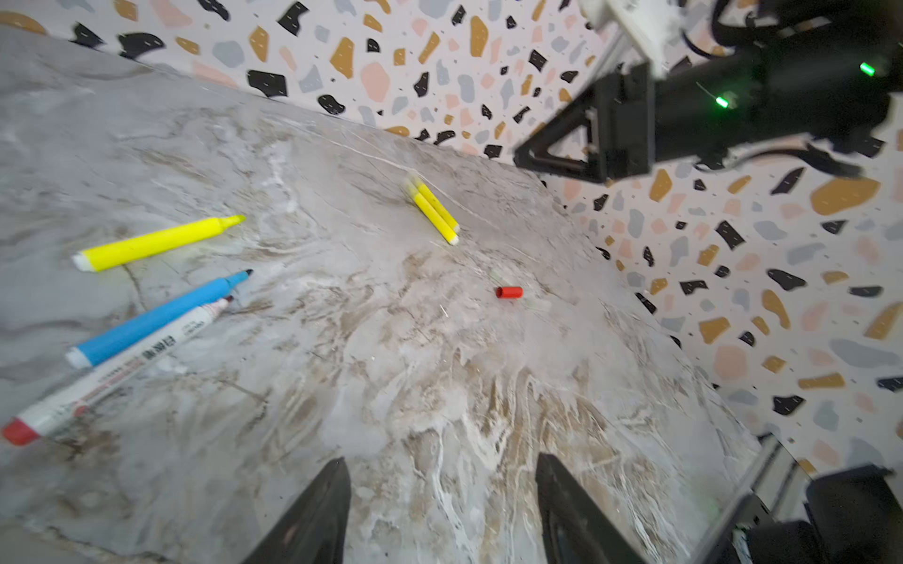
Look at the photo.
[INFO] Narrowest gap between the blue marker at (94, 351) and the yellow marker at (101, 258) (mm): 46
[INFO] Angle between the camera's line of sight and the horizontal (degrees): 38
